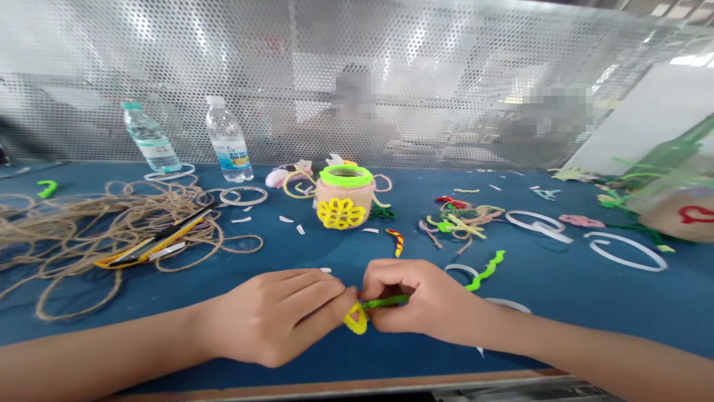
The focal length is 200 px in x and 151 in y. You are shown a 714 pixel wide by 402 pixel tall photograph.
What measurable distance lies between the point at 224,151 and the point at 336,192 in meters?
0.321

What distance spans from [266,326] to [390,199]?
0.380m

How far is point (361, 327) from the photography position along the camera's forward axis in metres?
0.146

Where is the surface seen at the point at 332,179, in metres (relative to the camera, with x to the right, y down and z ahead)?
(-0.034, -0.040, 0.272)

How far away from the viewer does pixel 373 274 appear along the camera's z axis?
6.95 inches

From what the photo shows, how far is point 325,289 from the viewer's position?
0.146 meters

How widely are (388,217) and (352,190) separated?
13.8cm

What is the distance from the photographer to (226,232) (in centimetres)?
30.2

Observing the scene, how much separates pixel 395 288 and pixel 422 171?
0.559 meters

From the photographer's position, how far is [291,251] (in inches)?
10.95

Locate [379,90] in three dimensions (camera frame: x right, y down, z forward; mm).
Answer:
(122, -790, 1056)

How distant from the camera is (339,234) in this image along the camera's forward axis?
12.75 inches

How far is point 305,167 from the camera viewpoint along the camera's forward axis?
1.769ft

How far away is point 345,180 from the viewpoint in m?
0.269

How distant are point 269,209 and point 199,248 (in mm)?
138

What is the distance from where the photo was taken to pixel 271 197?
417 mm

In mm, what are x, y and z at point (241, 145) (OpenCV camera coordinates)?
(-264, -168, 429)

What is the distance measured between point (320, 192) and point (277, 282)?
0.174 meters
